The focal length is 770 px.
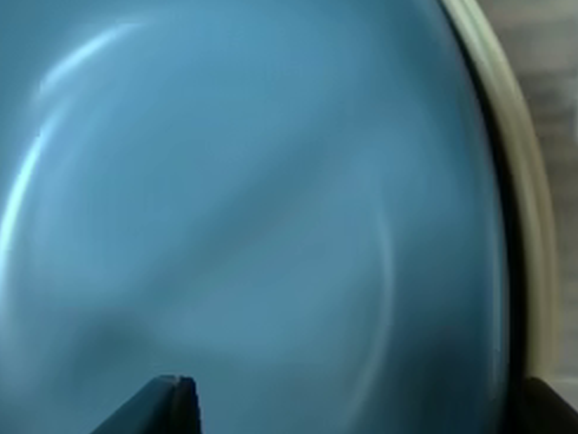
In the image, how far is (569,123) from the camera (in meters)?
0.177

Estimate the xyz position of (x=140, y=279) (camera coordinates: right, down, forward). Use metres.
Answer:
(-0.034, 0.014, 0.180)

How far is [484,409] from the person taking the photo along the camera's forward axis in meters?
0.092

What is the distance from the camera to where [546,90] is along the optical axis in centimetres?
17.9

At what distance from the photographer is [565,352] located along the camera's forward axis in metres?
0.185

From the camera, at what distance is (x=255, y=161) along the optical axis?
163 mm

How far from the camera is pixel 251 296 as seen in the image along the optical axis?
16.8cm

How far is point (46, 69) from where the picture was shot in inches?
7.10

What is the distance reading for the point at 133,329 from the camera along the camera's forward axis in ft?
0.593

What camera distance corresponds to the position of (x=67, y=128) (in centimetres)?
18.3
